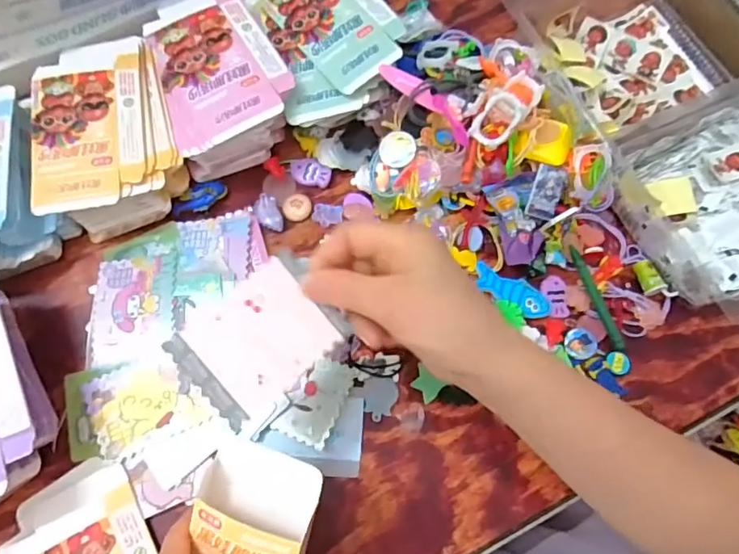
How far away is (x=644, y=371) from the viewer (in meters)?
0.392

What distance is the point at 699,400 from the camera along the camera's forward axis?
38.2 centimetres

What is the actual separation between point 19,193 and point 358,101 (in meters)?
0.267

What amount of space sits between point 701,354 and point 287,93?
0.387 m

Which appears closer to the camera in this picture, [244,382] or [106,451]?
[244,382]

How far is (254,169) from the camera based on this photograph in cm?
43.8

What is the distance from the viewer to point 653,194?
0.383m

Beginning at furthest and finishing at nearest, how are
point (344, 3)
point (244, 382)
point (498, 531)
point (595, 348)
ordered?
point (344, 3), point (595, 348), point (498, 531), point (244, 382)

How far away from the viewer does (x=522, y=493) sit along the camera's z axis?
0.355m

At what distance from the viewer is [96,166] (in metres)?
0.388

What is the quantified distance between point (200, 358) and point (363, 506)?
0.164m

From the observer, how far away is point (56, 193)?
379 mm

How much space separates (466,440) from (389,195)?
0.663 ft

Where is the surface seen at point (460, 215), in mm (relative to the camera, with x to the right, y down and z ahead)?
(75, -51, 415)

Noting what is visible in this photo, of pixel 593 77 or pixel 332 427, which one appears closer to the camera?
pixel 332 427

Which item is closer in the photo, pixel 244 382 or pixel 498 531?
pixel 244 382

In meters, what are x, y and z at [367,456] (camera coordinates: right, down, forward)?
(-0.002, 0.130, 0.364)

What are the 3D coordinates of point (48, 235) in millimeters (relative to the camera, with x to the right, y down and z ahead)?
(-249, -32, 392)

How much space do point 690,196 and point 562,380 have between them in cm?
22.6

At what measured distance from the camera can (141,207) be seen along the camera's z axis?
1.319ft

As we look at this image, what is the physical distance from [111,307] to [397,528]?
0.268 meters

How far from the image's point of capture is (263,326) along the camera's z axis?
285 mm

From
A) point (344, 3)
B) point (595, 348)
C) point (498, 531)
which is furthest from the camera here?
point (344, 3)
